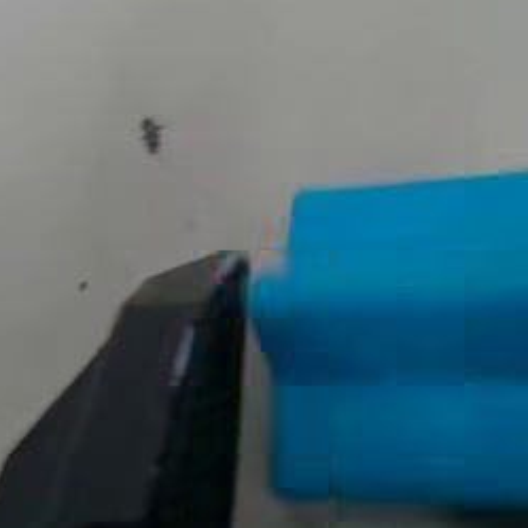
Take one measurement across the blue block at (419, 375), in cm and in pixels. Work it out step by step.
True size ~ 3.5 cm
Opposite edges: (403, 183), (431, 504)
Size in pixels = sqrt((431 - 403)**2 + (504 - 183)**2) = 322 px
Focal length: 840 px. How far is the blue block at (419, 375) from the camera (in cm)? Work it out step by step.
Depth = focal length * true size / size in pixels = 840 * 3.5 / 322 = 9.1 cm
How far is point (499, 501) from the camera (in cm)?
8.9
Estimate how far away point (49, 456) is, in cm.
6.6
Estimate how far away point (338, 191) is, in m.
0.094
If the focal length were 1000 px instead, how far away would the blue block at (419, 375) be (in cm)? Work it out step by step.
Depth = focal length * true size / size in pixels = 1000 * 3.5 / 322 = 10.9 cm
